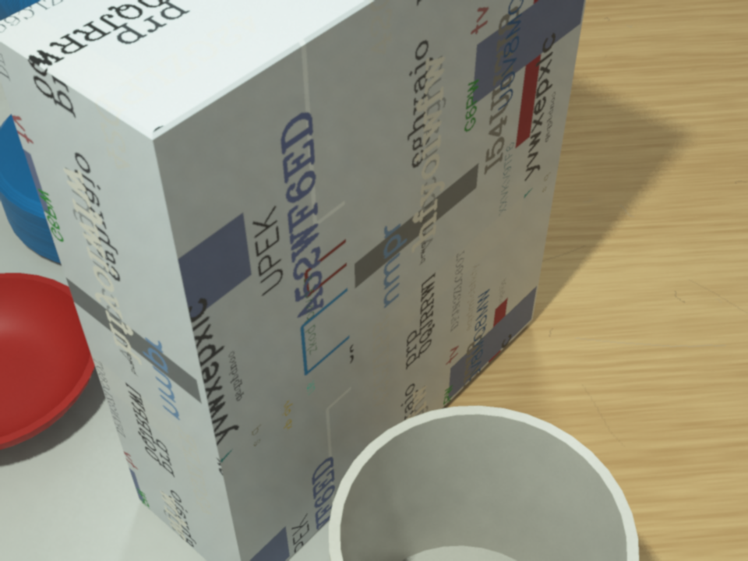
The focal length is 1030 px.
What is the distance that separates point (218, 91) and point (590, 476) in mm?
154

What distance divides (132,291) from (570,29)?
0.159m

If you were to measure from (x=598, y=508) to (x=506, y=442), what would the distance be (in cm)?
3.3

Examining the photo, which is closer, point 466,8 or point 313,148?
point 313,148

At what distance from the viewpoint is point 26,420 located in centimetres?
39.3

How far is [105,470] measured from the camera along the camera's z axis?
38.3 cm

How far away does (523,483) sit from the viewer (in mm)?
319

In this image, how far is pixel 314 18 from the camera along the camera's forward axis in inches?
8.97

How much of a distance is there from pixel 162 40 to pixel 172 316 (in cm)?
6.6

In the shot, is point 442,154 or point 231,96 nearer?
point 231,96

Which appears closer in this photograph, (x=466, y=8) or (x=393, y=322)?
(x=466, y=8)

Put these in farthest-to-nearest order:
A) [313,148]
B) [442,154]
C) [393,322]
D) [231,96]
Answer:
[393,322], [442,154], [313,148], [231,96]

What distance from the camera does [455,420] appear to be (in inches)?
11.85

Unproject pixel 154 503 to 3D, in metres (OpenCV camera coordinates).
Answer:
(-0.077, 0.078, 0.361)

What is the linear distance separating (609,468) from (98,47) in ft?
0.826

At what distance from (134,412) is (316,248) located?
89mm

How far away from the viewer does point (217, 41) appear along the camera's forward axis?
0.222 m

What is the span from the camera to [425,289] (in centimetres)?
33.3

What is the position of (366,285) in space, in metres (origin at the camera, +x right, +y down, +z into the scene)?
(-0.002, 0.001, 0.300)

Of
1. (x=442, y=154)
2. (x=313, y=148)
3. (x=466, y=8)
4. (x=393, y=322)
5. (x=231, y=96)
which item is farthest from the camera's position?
(x=393, y=322)

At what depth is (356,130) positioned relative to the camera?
0.837ft

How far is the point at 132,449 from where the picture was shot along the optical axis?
1.119 ft

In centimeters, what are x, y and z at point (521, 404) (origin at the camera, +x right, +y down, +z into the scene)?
(5.8, 4.9, 40.6)
